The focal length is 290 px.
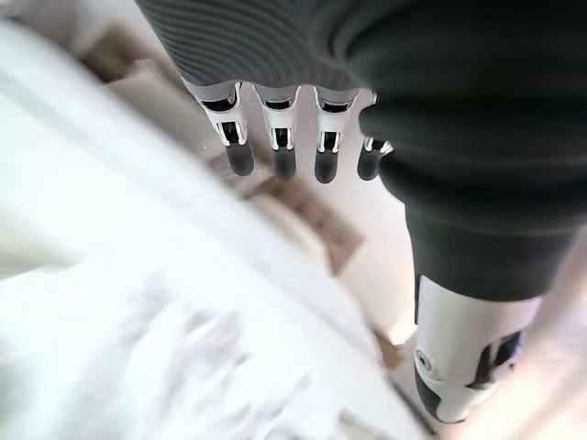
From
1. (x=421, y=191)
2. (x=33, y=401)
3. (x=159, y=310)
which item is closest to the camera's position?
(x=421, y=191)

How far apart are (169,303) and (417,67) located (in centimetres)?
25.8

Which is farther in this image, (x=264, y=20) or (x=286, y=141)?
(x=286, y=141)

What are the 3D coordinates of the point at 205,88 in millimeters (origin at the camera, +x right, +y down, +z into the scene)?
(-31, -51, 98)

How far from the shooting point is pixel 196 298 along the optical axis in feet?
0.96

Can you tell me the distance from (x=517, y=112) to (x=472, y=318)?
4.7 cm

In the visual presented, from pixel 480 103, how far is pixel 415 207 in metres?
0.02

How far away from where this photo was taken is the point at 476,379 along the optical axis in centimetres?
7.6

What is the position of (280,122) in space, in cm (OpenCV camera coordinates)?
(-1.0, -6.7, 16.6)

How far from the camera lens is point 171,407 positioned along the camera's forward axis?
0.20 meters

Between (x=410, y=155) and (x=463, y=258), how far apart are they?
0.03 meters

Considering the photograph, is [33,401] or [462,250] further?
[33,401]

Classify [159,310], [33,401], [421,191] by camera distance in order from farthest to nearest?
[159,310], [33,401], [421,191]

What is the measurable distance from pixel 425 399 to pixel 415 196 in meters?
0.07

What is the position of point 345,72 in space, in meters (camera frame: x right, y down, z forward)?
(0.011, -0.038, 0.066)

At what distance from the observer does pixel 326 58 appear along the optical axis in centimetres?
6.4

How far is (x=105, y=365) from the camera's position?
181 mm

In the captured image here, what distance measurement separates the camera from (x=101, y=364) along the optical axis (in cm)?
17.9

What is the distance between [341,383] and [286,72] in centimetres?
57.8

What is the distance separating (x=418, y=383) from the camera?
90 mm

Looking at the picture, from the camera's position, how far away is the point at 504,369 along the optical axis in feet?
0.25

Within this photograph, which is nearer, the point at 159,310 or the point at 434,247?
the point at 434,247

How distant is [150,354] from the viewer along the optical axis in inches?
8.12
